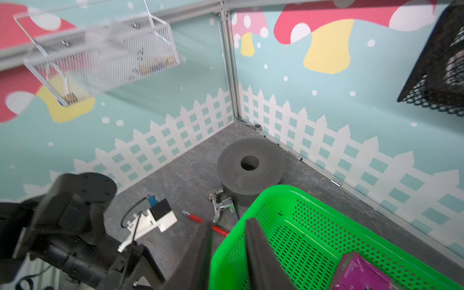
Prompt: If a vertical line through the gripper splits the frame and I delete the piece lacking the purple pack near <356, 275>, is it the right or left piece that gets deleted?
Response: left

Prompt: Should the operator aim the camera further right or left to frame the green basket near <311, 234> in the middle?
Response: right

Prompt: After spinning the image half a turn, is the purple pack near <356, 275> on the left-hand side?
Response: yes

